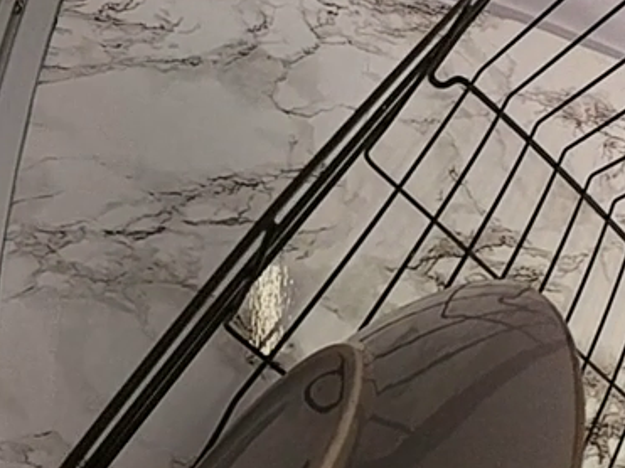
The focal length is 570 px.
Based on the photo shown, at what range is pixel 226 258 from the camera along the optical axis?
0.873 ft

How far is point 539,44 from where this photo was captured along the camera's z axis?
41.5cm

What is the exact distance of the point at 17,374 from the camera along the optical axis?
23.4 cm

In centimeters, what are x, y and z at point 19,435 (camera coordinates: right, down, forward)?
(-13.5, 9.2, 22.6)

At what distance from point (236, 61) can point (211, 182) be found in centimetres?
7.8

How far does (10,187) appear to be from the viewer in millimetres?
265

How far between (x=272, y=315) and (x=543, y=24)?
0.33 metres

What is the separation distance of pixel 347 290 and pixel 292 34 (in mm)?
160

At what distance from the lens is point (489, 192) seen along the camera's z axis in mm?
349

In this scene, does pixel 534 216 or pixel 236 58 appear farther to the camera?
pixel 534 216

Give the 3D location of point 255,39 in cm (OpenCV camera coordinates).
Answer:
(-3.5, -11.6, 32.7)

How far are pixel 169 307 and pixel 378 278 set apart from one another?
11.2 centimetres

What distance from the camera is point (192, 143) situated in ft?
0.97

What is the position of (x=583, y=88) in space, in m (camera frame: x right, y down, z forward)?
(0.204, -0.110, 0.387)

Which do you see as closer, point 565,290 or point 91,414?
point 91,414

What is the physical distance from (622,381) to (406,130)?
22.7 centimetres

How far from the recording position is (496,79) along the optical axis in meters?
0.38

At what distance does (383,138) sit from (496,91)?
10.8 cm

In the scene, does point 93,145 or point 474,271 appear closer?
point 93,145

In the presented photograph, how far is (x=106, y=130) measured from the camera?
0.28m

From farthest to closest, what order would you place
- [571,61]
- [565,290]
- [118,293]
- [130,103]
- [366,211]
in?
[571,61]
[565,290]
[366,211]
[130,103]
[118,293]

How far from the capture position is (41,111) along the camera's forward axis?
27.3 cm

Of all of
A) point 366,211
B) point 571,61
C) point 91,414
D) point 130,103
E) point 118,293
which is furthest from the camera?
point 571,61
